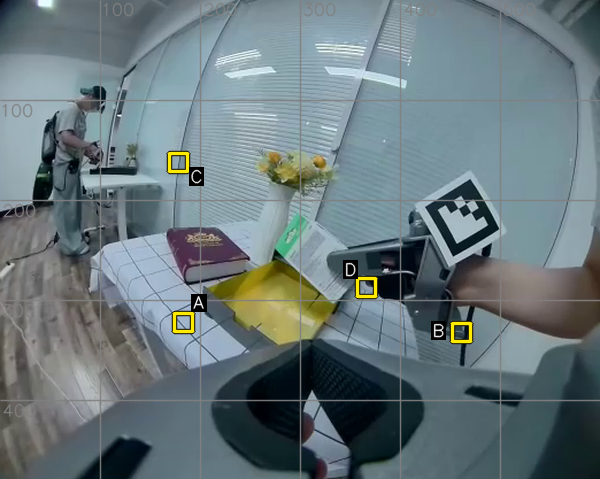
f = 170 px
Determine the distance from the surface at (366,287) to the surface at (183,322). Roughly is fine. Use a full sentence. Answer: From the surface at (366,287) to the surface at (183,322) it is 0.53m.
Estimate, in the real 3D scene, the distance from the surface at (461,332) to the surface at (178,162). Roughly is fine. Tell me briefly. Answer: Straight-line distance, the surface at (461,332) to the surface at (178,162): 1.59m.
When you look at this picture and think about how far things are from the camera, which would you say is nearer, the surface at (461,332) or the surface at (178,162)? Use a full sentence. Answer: In this photo, of the surface at (461,332) and the surface at (178,162), the one closer to the camera is the surface at (461,332).
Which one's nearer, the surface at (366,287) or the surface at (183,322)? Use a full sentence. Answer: Out of the surface at (366,287) and the surface at (183,322), closest to the camera is the surface at (183,322).
